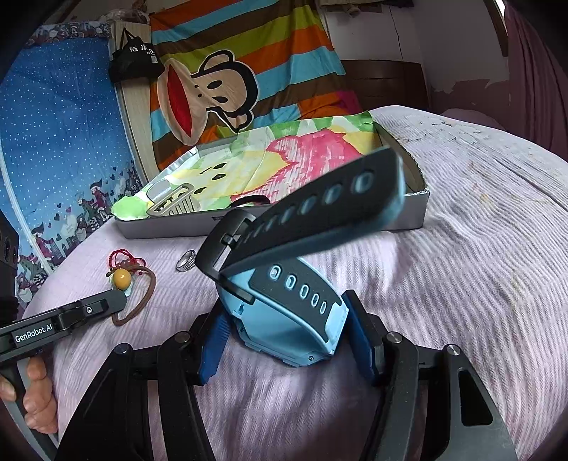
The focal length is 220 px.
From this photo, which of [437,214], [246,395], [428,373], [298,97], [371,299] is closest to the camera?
[428,373]

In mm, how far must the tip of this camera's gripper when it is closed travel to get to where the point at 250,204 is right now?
126

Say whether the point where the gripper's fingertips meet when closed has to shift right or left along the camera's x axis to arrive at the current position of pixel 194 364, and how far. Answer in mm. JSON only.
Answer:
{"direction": "left", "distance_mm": 34}

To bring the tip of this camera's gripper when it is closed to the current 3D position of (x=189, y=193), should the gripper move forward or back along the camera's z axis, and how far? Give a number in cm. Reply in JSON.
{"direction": "forward", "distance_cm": 8.7}

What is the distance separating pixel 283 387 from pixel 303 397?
0.01m

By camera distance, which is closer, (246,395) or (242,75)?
(246,395)

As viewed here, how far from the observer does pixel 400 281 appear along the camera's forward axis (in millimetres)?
107

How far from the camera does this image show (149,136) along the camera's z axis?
1.06m

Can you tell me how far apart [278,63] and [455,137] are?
4.297 ft

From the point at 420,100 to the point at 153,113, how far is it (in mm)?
1828

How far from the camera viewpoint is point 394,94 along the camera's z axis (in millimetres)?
1128

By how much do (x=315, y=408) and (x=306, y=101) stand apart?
1.34 meters

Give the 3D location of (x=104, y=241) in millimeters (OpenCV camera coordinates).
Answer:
(-239, 3, 214)

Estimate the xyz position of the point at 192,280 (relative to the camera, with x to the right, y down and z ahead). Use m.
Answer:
(-0.067, 0.029, 0.144)

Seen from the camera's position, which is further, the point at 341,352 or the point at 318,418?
the point at 341,352

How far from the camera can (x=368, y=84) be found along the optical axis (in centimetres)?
113.1

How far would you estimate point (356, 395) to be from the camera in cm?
6.9

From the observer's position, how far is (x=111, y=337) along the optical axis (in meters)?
0.11

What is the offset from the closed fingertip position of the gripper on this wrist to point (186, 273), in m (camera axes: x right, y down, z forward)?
(-0.076, -0.011, 0.022)

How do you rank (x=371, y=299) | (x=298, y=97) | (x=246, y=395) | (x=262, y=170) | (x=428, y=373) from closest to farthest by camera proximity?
(x=428, y=373), (x=246, y=395), (x=371, y=299), (x=262, y=170), (x=298, y=97)

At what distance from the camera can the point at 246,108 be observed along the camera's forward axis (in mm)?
1158

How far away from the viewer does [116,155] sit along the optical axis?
0.78 metres

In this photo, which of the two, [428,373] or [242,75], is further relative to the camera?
[242,75]

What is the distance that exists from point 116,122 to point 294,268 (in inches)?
50.10

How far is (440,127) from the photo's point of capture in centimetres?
25.0

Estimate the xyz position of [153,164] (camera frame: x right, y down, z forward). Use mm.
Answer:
(-832, -472, 1135)

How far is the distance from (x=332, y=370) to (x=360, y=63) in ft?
5.49
